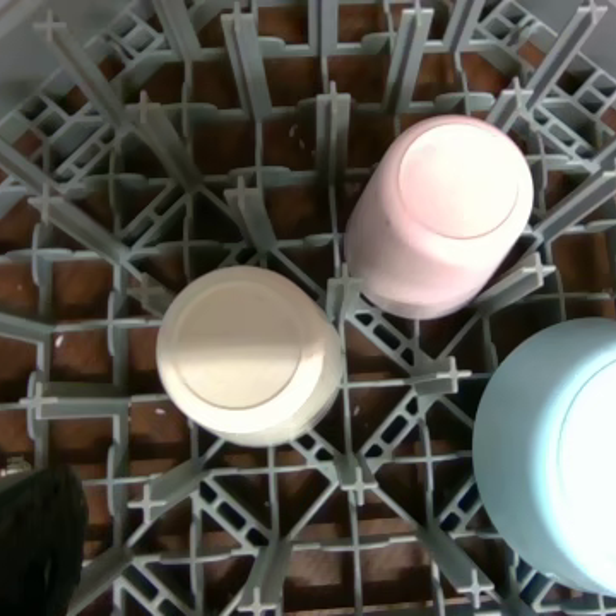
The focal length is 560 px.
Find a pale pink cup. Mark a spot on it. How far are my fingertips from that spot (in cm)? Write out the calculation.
Where the fingertips would meet: pixel (348, 509), depth: about 9.5 cm
Pale pink cup: pixel (444, 207), depth: about 20.2 cm
Ahead = object depth - fingertip depth = 20.2 - 9.5 = 10.7 cm
Right of the fingertips: about 3.5 cm
Down from the fingertips: about -7.0 cm
Distance = sqrt(ahead^2 + right^2 + down^2) = sqrt(10.7^2 + 3.5^2 + (-7.0)^2) = 13.3 cm
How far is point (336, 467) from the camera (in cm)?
26.6
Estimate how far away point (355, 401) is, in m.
0.29
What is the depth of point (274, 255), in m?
0.29
